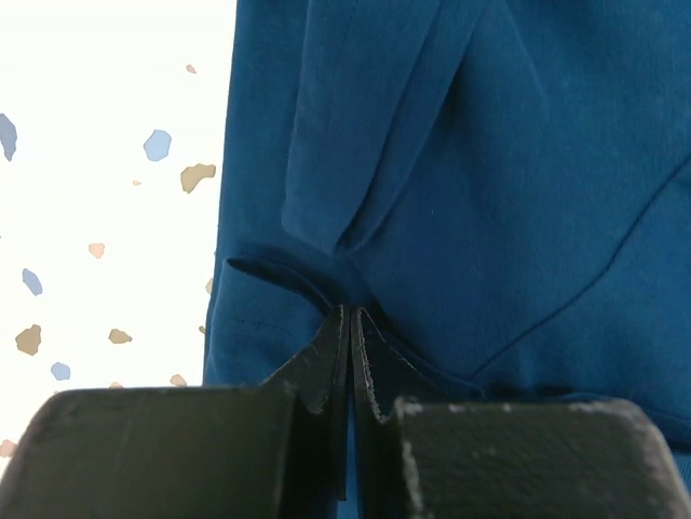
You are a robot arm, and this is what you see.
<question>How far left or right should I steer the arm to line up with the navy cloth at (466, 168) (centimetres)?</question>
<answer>right by 3.7cm</answer>
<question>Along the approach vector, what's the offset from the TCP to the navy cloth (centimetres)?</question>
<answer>2.9cm</answer>
